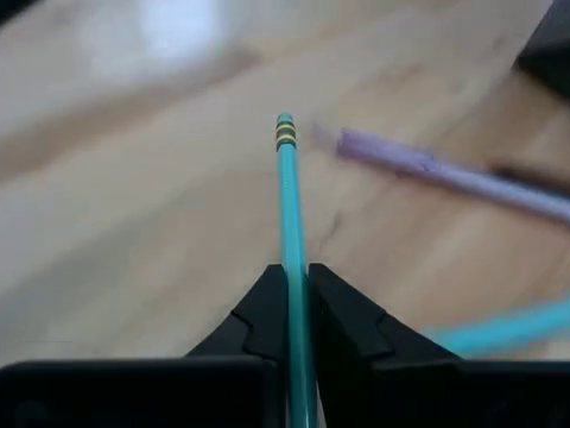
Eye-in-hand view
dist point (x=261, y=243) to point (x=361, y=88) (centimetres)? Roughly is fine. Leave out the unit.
13
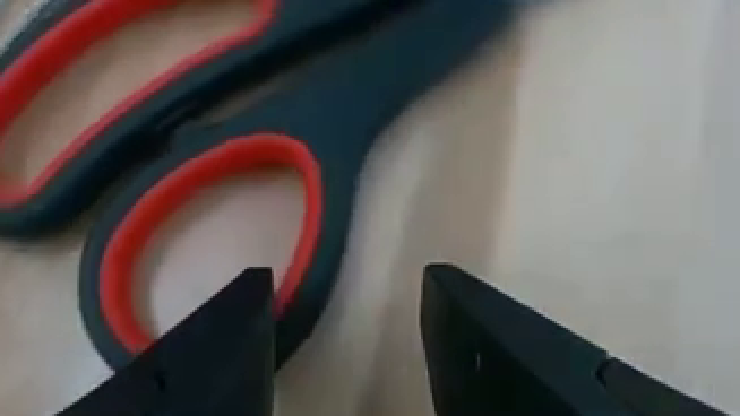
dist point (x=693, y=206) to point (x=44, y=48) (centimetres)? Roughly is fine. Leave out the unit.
12
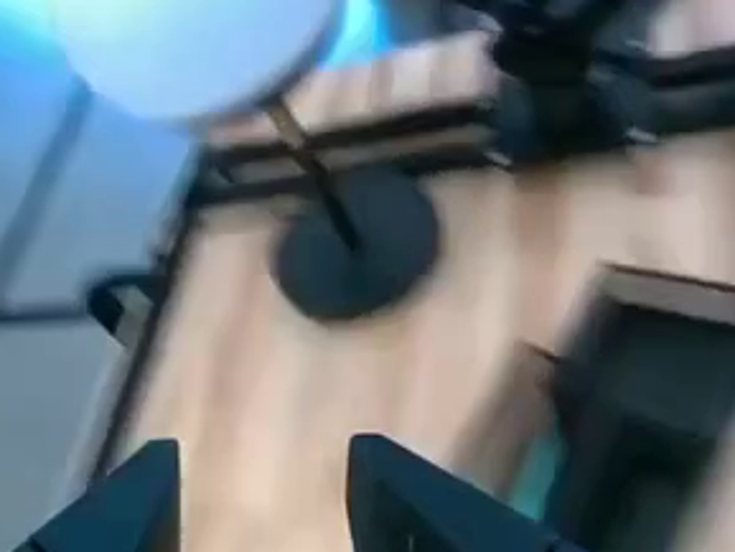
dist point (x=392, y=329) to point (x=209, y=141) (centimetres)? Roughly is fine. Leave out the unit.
35
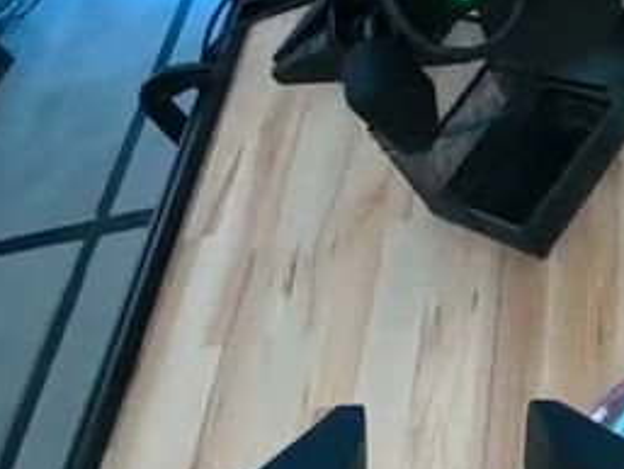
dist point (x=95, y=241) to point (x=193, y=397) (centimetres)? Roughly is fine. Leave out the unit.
195
